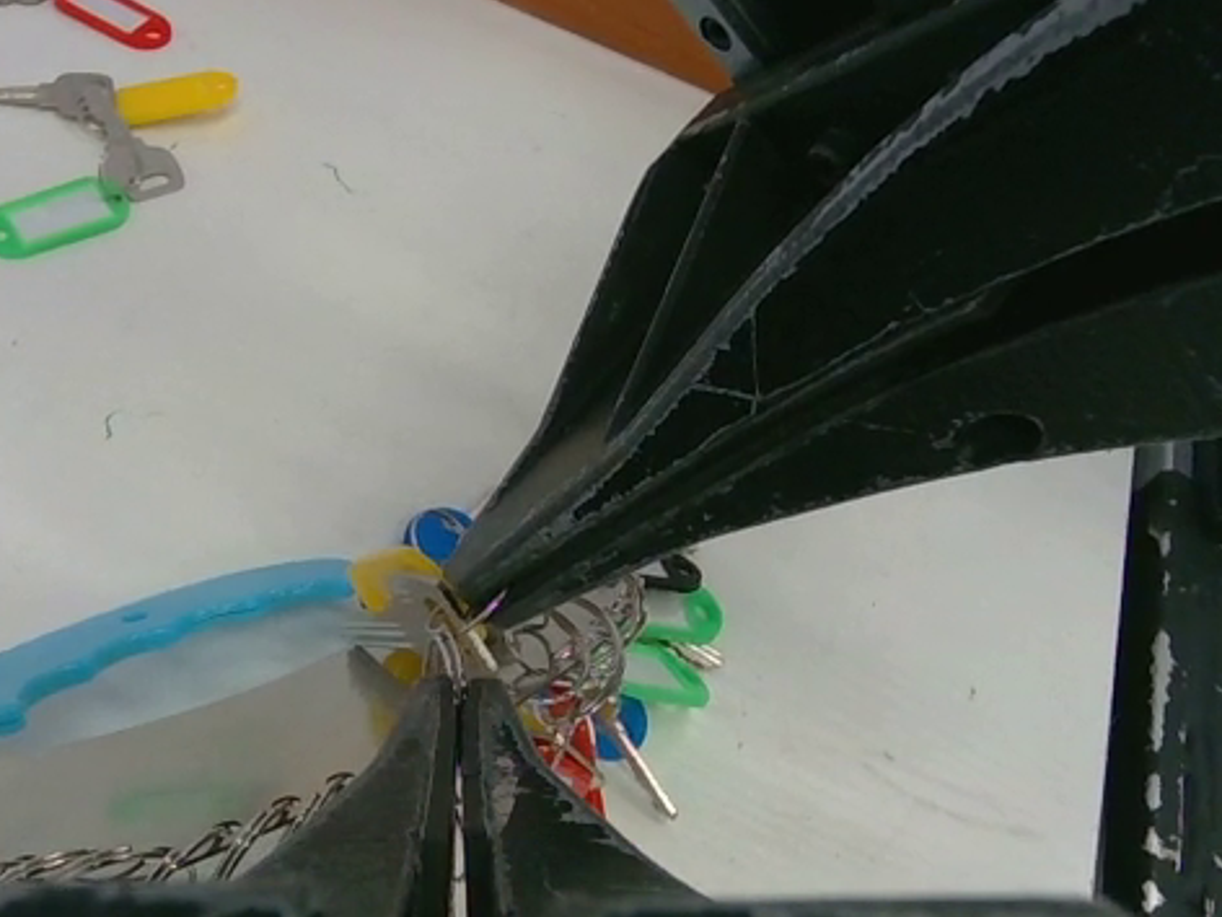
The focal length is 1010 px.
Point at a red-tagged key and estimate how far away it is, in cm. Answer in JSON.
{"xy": [112, 11], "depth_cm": 38.2}
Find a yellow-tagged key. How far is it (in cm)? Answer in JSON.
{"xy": [172, 97], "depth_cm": 35.4}
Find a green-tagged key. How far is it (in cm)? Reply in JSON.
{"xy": [47, 216], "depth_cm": 32.1}
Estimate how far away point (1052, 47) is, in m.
0.083
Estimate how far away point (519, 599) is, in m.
0.156
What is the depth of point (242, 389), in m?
0.303
